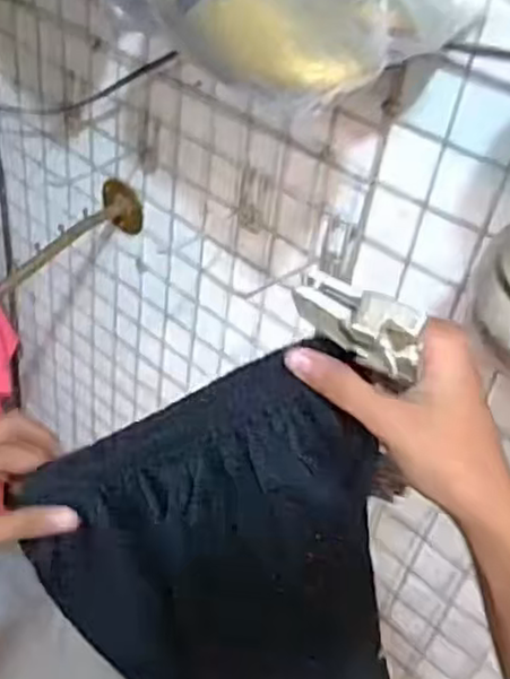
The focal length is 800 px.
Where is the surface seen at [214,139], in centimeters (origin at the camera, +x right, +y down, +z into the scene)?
(-4.4, -20.8, 84.4)

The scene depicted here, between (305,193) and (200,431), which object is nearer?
(200,431)

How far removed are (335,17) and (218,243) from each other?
406mm

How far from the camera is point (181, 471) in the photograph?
1.450 ft

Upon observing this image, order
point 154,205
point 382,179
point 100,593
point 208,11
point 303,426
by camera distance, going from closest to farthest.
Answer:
point 303,426
point 100,593
point 208,11
point 382,179
point 154,205

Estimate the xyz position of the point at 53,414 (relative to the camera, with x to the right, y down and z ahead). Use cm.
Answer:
(-35.9, 13.3, 139.7)

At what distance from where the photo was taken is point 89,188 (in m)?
1.027

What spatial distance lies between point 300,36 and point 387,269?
0.957 feet

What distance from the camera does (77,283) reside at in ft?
3.845

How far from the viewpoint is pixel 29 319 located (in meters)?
1.327

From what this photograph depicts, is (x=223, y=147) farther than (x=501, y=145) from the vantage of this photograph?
Yes

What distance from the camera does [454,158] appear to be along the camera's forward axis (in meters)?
0.680

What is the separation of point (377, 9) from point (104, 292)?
2.226 ft

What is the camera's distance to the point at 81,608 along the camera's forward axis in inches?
19.48

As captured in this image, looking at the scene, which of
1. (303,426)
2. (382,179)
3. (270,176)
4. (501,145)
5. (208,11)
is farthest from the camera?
(270,176)

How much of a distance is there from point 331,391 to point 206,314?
0.606 metres

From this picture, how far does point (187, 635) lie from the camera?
0.503m

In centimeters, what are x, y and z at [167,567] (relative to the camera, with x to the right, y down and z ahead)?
(-5.3, 13.8, 47.7)

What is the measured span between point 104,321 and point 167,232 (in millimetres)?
251

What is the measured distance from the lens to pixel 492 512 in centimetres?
38.8

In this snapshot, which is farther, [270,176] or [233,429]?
[270,176]

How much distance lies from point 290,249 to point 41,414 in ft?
2.467

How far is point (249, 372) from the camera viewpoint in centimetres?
41.2
